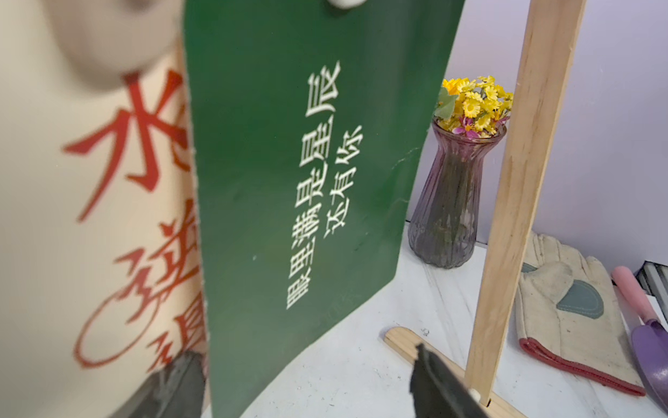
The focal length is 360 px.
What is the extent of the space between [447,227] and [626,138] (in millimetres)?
278

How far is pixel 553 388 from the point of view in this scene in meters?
0.461

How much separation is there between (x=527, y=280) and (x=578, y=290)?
7.0cm

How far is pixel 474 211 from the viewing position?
1.826 feet

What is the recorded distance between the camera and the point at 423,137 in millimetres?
169

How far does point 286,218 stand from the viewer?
0.125m

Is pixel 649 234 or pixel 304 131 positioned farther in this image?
pixel 649 234

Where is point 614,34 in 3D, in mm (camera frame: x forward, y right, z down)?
(474, 366, -215)

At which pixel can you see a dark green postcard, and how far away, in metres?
(308, 161), 0.117 metres

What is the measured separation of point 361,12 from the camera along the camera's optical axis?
0.089 m

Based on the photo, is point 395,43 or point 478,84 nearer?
point 395,43

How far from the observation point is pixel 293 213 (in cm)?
12.8

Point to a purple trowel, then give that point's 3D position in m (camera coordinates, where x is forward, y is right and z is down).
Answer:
[666, 368], at (0.465, 0.383, 0.169)

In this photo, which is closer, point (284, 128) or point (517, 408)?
point (284, 128)

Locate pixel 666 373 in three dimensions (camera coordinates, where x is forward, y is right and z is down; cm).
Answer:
(46.3, 38.0, 17.3)

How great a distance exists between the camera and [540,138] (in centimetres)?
23.9

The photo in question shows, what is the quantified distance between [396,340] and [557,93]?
1.132 feet

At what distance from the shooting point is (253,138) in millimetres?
89

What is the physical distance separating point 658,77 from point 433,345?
44.0 centimetres
